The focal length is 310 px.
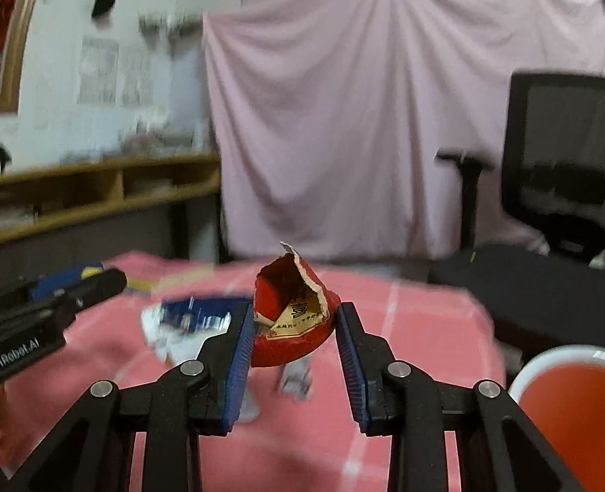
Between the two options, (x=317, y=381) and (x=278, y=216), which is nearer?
(x=317, y=381)

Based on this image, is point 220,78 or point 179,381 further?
point 220,78

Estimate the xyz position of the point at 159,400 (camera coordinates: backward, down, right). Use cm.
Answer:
(-6.1, 3.8, -3.4)

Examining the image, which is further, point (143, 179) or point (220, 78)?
point (220, 78)

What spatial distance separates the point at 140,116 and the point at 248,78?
1.703 ft

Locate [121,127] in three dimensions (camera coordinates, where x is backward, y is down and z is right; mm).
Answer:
(-1081, -502, -780)

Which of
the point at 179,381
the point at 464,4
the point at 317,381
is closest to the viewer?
the point at 179,381

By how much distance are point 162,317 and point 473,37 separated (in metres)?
1.209

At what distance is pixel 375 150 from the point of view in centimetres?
102.2

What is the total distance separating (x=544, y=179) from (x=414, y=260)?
57.4 cm

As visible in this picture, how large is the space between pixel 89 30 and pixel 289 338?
1.412 meters

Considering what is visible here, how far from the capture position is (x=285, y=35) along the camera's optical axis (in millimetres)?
1008

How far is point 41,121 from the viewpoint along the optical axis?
2.375 ft

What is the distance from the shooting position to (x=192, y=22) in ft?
3.534

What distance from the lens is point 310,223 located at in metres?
1.177

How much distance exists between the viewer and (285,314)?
12.2cm

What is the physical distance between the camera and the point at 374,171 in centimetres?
104.2

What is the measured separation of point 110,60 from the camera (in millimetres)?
928

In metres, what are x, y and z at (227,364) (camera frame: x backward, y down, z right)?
(-0.080, 0.033, -0.021)

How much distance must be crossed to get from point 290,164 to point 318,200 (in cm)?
17.6

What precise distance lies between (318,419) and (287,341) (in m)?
0.116

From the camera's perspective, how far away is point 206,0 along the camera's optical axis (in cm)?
109.2

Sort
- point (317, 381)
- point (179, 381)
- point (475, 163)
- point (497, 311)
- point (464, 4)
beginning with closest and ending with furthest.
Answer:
point (179, 381) < point (317, 381) < point (497, 311) < point (475, 163) < point (464, 4)
